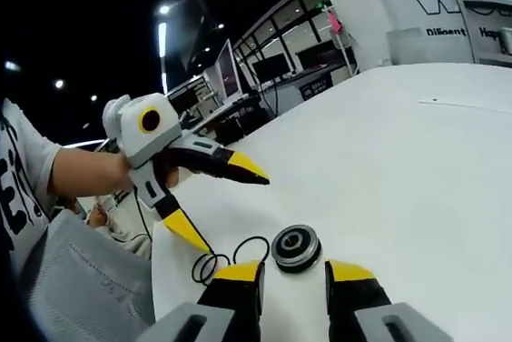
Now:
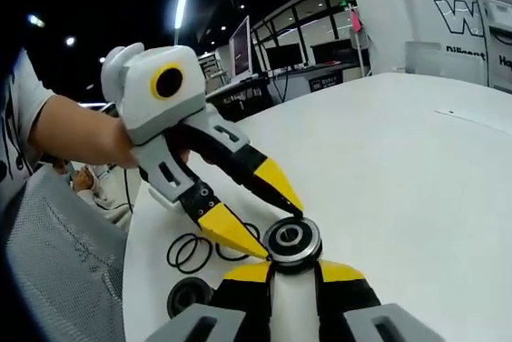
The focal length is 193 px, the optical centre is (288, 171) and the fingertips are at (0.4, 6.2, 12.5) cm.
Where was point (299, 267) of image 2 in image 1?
[301, 267]
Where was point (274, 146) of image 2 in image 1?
[272, 160]
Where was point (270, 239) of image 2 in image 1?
[276, 246]
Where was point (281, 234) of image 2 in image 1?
[285, 240]
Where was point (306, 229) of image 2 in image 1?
[305, 234]
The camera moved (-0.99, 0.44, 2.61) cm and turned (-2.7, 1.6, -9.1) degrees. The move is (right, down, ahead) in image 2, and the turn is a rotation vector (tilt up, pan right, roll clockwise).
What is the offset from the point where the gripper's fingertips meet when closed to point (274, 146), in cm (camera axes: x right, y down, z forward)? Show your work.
Match in image 1: (272, 160)
Lens distortion: small
Without the rotation = (272, 160) rotated by (2.7, -1.6, 9.1) degrees = (269, 148)
Shift in x = 269 − 274 = -5 px, too small to triangulate
Estimated depth ≈ 31.6 cm
Right of the camera = (x − centre x) × depth ÷ focal length = (274 − 288) × 31.6 ÷ 193 = -2.3 cm
Down from the camera = (y − centre y) × depth ÷ focal length = (146 − 171) × 31.6 ÷ 193 = -4.1 cm
From the fingertips = (right, down, depth) − fingertips = (-2.3, -4.1, 31.6) − (0.4, 6.2, 12.5) = (-2.7, -10.3, 19.1) cm
Is that point where the fingertips would close? no
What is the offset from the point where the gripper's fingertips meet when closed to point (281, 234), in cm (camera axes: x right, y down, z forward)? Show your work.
Match in image 1: (285, 240)
Lens distortion: too large to triangulate
Estimated depth ≈ 13.2 cm
Right of the camera = (x − centre x) × depth ÷ focal length = (281 − 288) × 13.2 ÷ 193 = -0.5 cm
Down from the camera = (y − centre y) × depth ÷ focal length = (234 − 171) × 13.2 ÷ 193 = 4.3 cm
From the fingertips = (right, down, depth) − fingertips = (-0.5, 4.3, 13.2) − (0.4, 6.2, 12.5) = (-0.9, -1.9, 0.7) cm
Is that point where the fingertips would close? maybe
